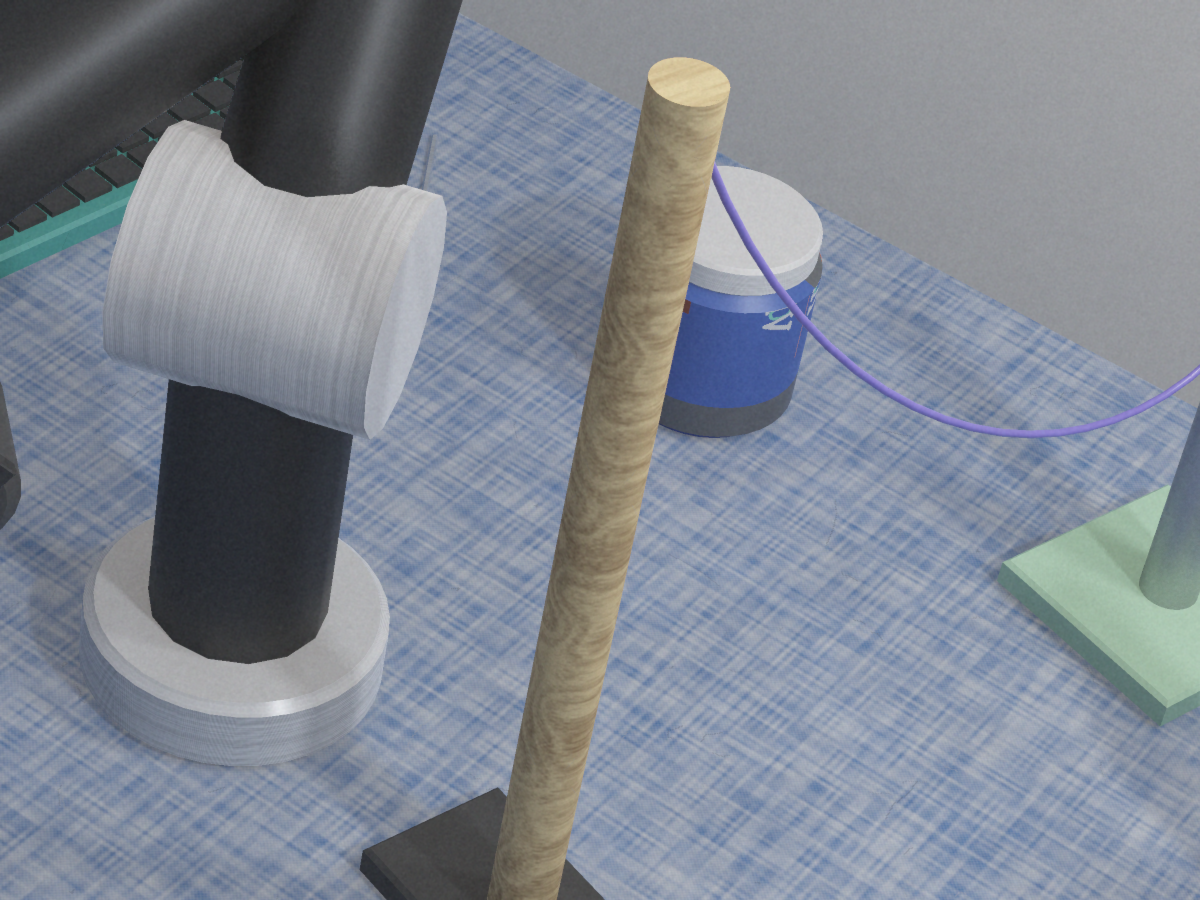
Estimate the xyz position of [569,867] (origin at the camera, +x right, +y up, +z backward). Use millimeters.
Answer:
(-12, -159, -1401)

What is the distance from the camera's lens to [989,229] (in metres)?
2.053

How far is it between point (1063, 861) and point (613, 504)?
0.329 m

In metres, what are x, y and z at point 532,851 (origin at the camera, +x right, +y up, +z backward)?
(-0.025, -0.147, -1.342)

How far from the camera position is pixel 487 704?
1.482 m

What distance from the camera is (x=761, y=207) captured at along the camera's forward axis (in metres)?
1.600

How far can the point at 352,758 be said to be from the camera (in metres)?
1.448

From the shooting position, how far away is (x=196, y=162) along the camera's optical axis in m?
1.320

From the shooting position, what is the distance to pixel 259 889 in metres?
1.389

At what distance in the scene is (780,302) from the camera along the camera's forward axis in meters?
1.581

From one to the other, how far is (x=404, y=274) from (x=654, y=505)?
30.3 cm

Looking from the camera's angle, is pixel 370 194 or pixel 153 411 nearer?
pixel 370 194

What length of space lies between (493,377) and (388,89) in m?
0.331

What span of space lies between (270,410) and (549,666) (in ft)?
0.490

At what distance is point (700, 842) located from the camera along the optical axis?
1.442 meters

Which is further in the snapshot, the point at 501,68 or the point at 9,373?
the point at 501,68

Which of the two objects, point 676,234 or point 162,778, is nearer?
point 676,234

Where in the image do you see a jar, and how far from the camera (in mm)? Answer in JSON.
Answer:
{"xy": [741, 311], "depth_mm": 1574}
